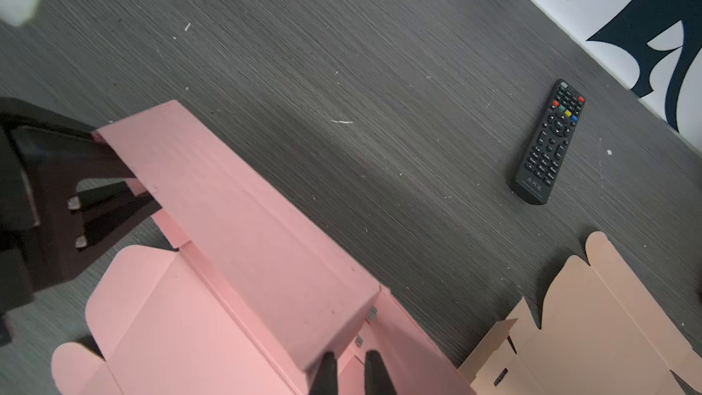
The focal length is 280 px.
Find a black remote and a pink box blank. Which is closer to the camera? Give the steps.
Black remote: at (537, 174), depth ≈ 31.4 cm
Pink box blank: at (226, 391), depth ≈ 21.6 cm
Comparison: 21.6 < 31.4
Closer: pink box blank
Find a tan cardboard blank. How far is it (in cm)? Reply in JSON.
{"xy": [587, 393], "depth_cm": 29.8}
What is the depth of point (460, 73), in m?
0.35
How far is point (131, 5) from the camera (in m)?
0.29
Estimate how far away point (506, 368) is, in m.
0.29
